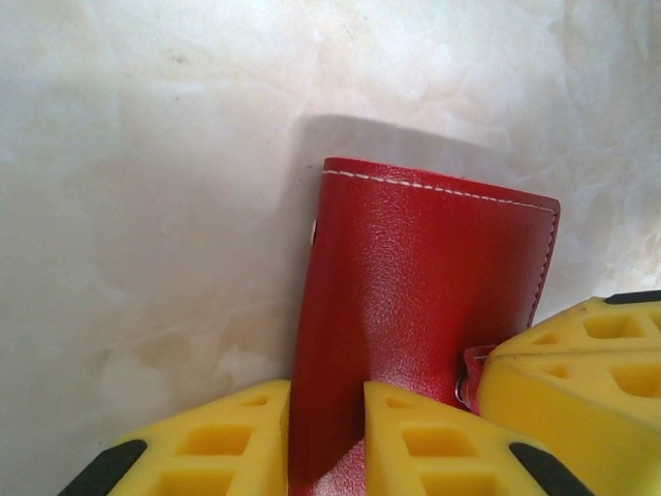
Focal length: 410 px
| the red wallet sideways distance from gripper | right: 2.2 cm |
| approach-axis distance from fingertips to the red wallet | 1.0 cm |
